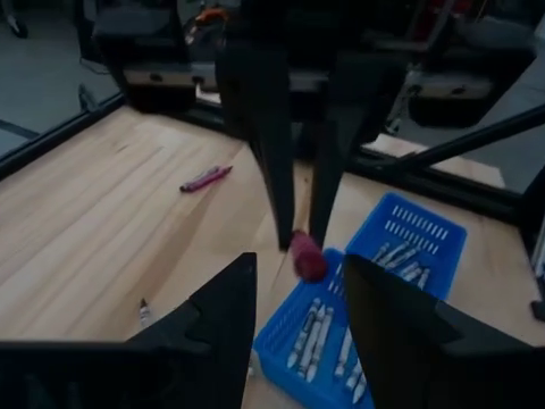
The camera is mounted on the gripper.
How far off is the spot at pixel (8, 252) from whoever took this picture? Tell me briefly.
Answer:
Depth: 40.0 cm.
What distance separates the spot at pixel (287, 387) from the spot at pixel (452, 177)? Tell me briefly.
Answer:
About 48.1 cm.
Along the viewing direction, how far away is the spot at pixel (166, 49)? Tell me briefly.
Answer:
Its depth is about 16.1 cm.
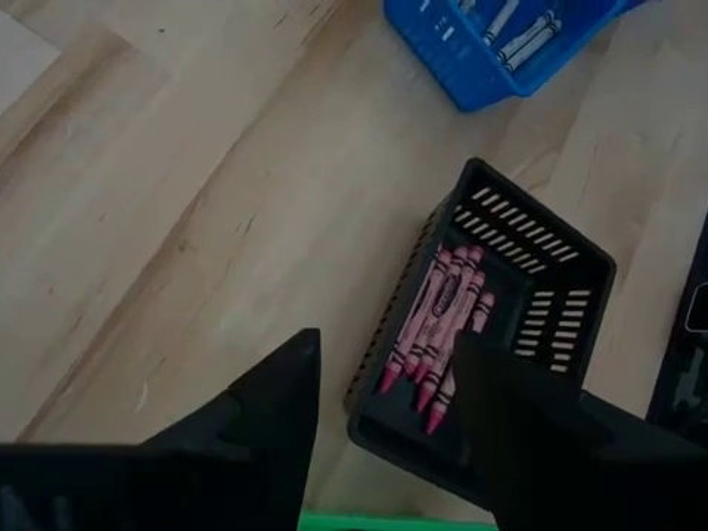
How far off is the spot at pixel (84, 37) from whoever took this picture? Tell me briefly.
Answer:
Depth: 24.0 cm.
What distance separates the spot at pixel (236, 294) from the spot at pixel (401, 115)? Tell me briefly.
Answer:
About 15.3 cm.
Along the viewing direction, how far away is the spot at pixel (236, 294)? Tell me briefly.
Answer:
Its depth is about 24.9 cm.
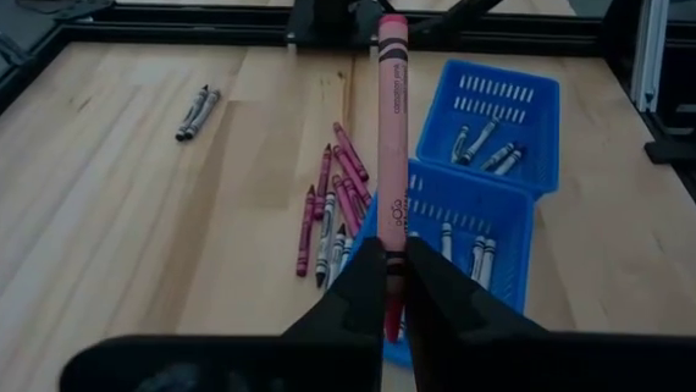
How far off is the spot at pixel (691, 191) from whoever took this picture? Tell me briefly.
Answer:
Depth: 36.7 cm.
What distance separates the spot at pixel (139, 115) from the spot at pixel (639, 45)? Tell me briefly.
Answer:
About 57.6 cm.
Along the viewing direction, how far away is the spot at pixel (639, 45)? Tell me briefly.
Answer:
Its depth is about 44.2 cm.
